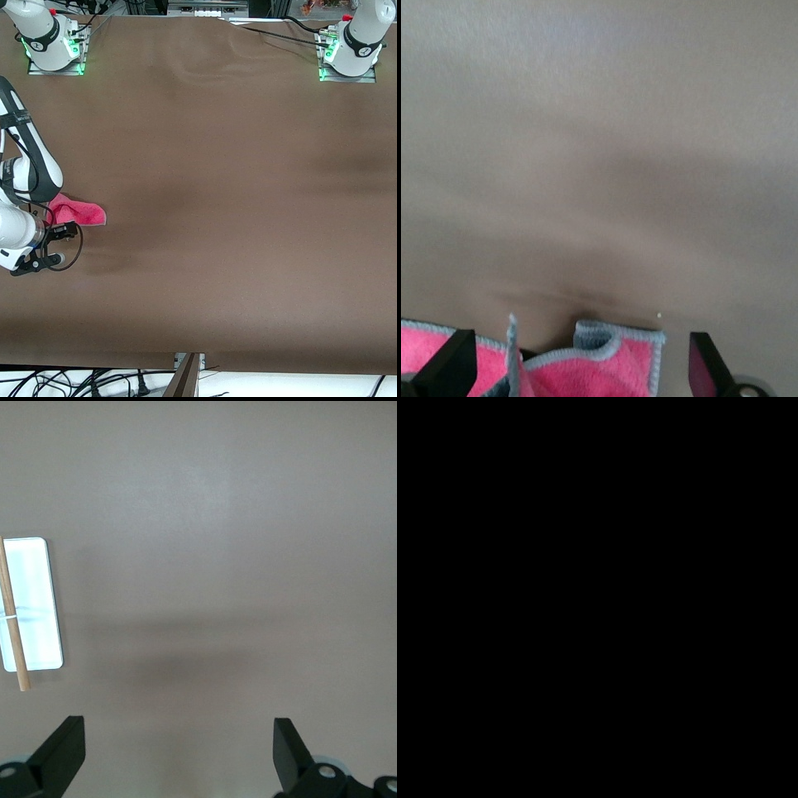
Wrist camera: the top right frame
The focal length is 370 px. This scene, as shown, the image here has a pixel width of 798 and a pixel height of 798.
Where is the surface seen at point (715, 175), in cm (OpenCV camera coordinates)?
(5.7, -1.1, 18.2)

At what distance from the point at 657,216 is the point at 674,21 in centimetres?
9.2

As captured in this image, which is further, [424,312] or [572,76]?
[424,312]

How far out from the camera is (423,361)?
0.682 feet

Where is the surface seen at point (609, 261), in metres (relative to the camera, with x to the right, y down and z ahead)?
(0.005, 0.033, 0.196)

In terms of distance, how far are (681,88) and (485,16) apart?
0.097 meters

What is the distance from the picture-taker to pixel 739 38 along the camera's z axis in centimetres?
16.7

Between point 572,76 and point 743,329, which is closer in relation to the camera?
point 572,76

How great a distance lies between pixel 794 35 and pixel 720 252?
0.108 meters

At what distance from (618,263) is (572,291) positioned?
0.030 metres

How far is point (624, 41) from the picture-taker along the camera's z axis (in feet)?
0.560

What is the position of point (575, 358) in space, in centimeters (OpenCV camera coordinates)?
(-1.2, 8.3, 19.1)

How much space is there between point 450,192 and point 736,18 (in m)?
0.162

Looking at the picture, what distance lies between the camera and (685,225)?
7.41 inches

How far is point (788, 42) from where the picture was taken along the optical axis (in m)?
0.166

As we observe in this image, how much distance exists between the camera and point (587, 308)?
203mm

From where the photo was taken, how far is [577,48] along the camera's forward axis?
0.173 meters

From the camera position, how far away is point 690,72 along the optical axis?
172 mm

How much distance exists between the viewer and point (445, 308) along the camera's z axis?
209mm

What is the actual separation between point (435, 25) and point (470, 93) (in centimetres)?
3.4
